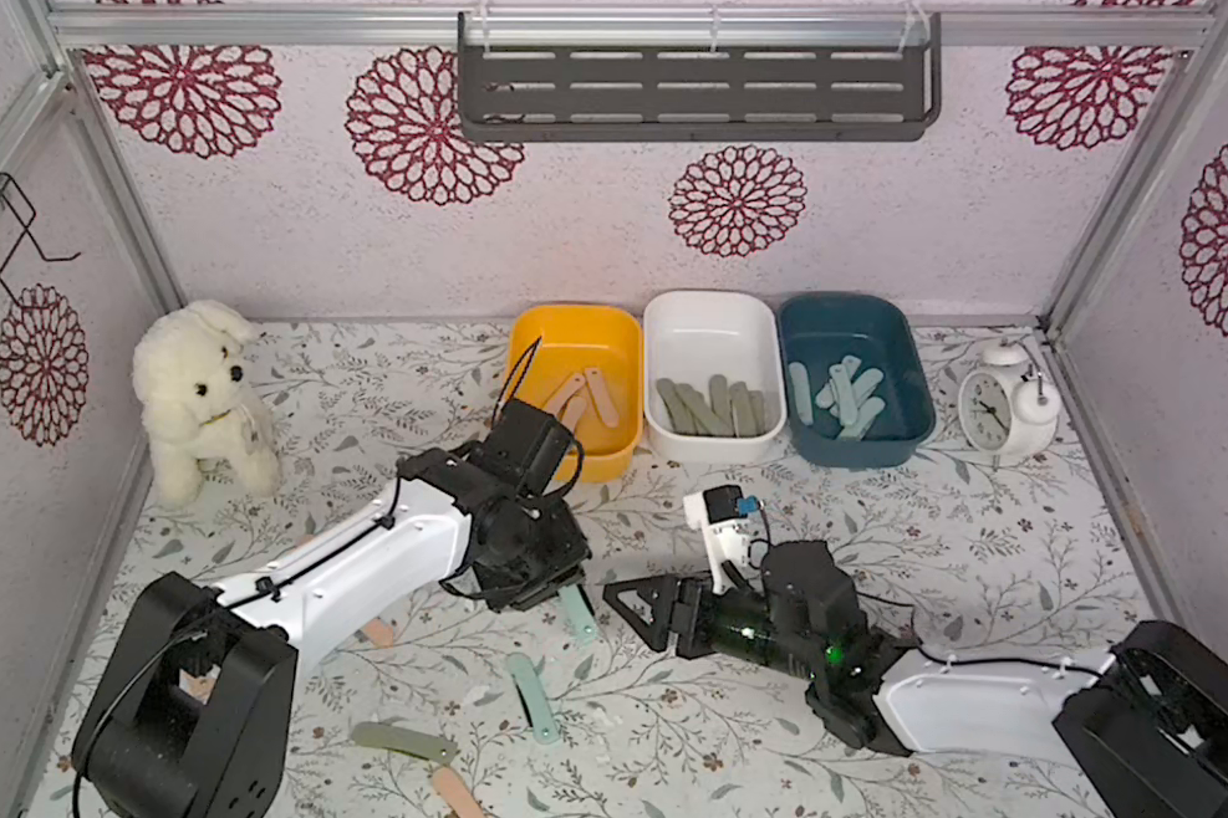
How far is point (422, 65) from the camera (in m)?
0.998
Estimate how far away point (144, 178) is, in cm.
109.7
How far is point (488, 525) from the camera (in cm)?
64.9
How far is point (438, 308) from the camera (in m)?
1.269
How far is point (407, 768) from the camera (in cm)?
86.9
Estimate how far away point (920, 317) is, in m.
1.273
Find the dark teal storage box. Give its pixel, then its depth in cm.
(819, 331), 119.0 cm
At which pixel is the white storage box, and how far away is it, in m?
(706, 369), 1.171 m
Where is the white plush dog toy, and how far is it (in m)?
(203, 422), 0.965 m
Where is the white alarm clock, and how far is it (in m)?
(1008, 409), 1.017 m
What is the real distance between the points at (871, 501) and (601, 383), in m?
0.352
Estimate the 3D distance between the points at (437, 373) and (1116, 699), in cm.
86.4
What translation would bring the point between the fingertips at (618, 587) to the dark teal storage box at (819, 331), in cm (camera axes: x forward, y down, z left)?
33.4, -26.6, -27.2
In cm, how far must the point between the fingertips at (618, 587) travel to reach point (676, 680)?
14.2
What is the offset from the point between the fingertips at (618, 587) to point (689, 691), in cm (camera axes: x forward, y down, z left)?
6.2, 11.6, -7.3
